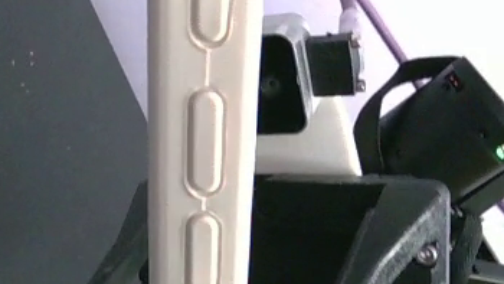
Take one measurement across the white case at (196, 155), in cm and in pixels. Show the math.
Physical size ≈ 1.2 cm
Opposite edges: (150, 155), (254, 155)
Apparent size = 254 − 150 = 104 px
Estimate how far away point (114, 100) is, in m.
0.646
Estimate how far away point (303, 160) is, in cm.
22.5
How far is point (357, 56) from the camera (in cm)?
21.0
